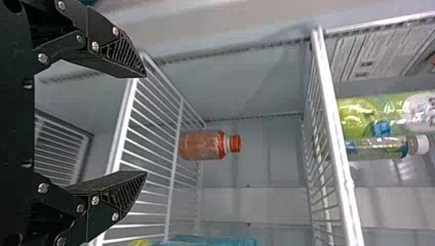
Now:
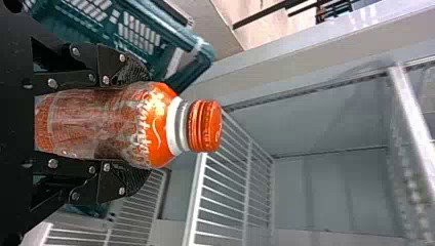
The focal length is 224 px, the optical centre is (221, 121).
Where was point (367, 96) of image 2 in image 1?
[292, 61]
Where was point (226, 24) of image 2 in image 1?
out of view
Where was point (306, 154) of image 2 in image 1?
[235, 118]
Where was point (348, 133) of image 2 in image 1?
[273, 98]
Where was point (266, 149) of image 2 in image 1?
[198, 111]
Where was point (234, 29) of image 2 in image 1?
out of view
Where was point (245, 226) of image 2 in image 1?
[172, 182]
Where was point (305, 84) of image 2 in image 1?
[238, 41]
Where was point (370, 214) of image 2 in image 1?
[284, 170]
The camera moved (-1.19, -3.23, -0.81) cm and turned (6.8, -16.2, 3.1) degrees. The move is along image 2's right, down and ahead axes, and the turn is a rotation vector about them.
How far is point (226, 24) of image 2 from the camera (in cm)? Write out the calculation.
In image 1: out of view, so can't triangulate
Depth ≈ 100.4 cm
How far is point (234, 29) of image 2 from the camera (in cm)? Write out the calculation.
In image 1: out of view, so can't triangulate
Depth ≈ 106.3 cm
